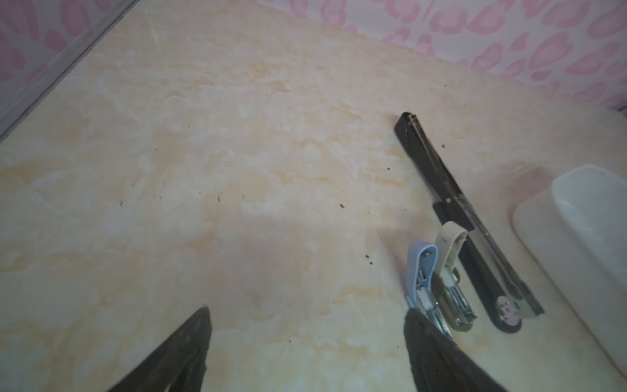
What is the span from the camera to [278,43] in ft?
1.323

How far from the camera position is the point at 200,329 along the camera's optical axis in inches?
3.34

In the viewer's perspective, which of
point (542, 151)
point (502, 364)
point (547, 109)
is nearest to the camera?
point (502, 364)

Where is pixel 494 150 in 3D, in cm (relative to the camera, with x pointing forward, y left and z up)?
(38.6, -33.4, 7.4)

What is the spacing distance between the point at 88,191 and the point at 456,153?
0.499 meters

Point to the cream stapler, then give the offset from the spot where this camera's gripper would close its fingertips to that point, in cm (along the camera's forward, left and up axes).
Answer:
(449, 251), offset (12.0, -14.2, 0.0)

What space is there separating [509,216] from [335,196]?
26.8 cm

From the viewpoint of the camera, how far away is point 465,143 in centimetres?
37.8

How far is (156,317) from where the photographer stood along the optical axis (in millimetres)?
192

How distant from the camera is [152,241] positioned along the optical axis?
0.218 metres

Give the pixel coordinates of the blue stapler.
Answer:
(422, 271)

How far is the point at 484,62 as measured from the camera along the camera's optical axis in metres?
0.528

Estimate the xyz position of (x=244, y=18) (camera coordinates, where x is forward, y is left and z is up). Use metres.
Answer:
(0.420, 0.116, 0.317)

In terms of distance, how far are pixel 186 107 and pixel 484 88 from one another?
1.922ft

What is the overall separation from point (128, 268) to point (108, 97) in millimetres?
216

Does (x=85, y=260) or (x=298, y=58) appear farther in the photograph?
(x=298, y=58)

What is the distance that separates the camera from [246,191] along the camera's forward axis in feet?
0.855

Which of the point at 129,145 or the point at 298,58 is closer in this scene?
the point at 129,145

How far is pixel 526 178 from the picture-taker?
369 mm
